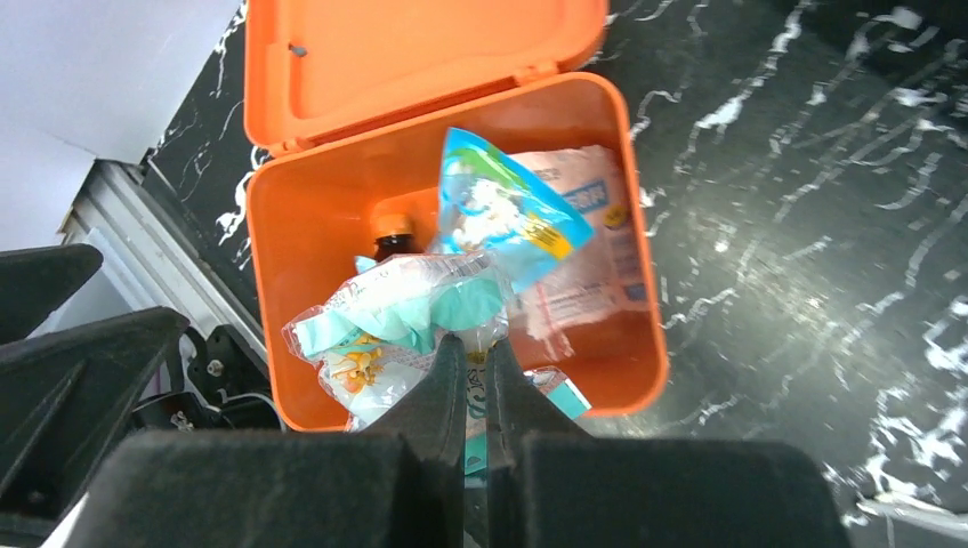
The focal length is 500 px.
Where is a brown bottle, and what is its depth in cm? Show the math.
Pixel: (392, 225)
Edge pixels: (375, 240), (412, 231)
Apparent size = √((412 − 375)² + (240 − 231)²) = 38 px
Actual size ≈ 2.7 cm
Distance = focal length × actual size ÷ apparent size = 500 × 2.7 ÷ 38 = 35.5 cm
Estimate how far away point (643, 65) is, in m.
0.332
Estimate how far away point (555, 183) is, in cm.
30.5
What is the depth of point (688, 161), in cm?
32.4
